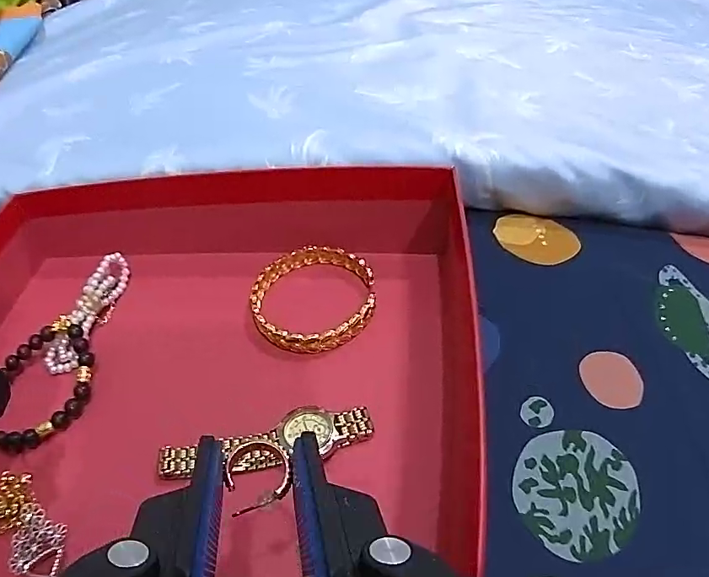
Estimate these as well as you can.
Depth-wise, the spot at pixel (120,528) or the spot at pixel (310,262): which comes first?
Answer:
spot at pixel (120,528)
In terms of depth, which comes first from the camera: the spot at pixel (19,86) or the spot at pixel (652,500)?
Answer:
spot at pixel (652,500)
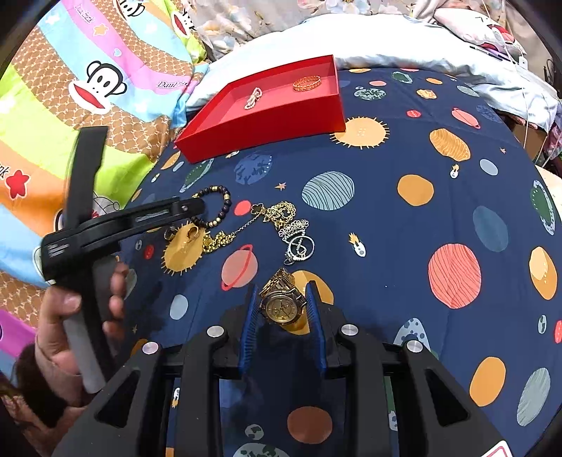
Depth-wise, the spot at pixel (315,279) or the spot at pixel (131,304): which comes first?
Answer:
spot at pixel (315,279)
In terms of depth, which comes first from the camera: the spot at pixel (371,239) or the spot at pixel (228,246)?
Answer:
spot at pixel (371,239)
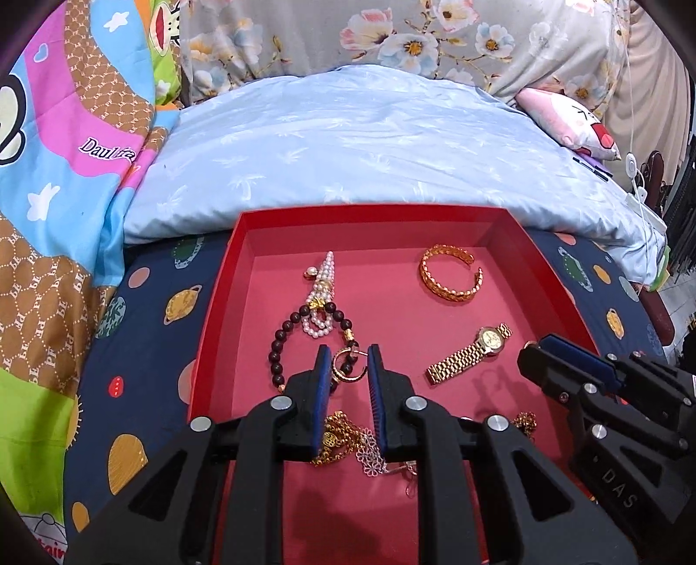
Depth-wise, the spot at pixel (309,148) or the spot at pixel (388,417): which comes first?
Answer:
spot at pixel (388,417)
In terms of depth, which comes first from the camera: the spot at pixel (423,345) or the spot at pixel (122,289)?
Answer:
spot at pixel (423,345)
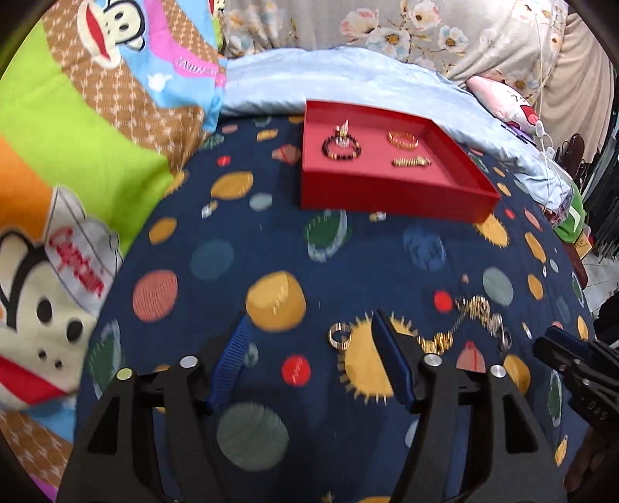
Depth-wise, the spot at pixel (327,248) or the spot at pixel (296,307): which comes first?
Answer:
spot at pixel (296,307)
In terms of depth, which comes first from the camera: the spot at pixel (393,353) or the spot at pixel (486,290)?
Answer:
spot at pixel (393,353)
